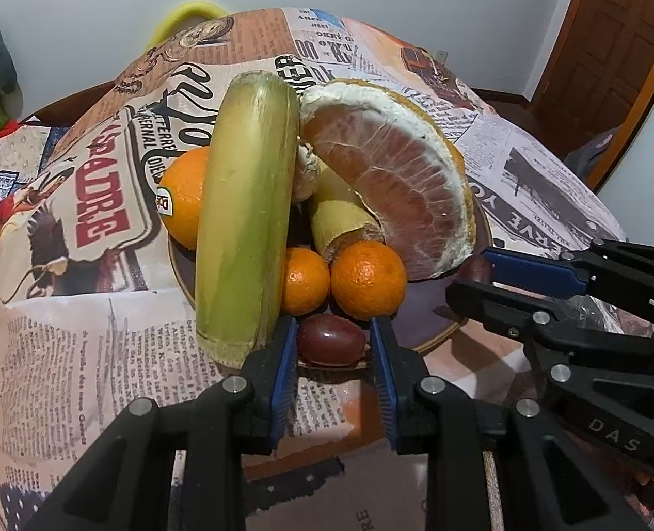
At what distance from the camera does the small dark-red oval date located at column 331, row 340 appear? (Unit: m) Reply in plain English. Depth: 0.114 m.
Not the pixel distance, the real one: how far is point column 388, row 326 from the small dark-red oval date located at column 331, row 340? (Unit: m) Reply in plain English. I get 0.021 m.
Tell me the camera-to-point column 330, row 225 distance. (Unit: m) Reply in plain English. Roughly 0.152 m.
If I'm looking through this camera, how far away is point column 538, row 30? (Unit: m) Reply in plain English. Roughly 1.260 m from the viewpoint.
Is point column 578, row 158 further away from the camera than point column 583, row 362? yes
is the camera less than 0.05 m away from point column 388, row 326 no
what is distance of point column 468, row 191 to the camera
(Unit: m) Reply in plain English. Its depth is about 0.137 m.
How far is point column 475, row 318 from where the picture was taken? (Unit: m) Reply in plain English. It's 0.127 m away.
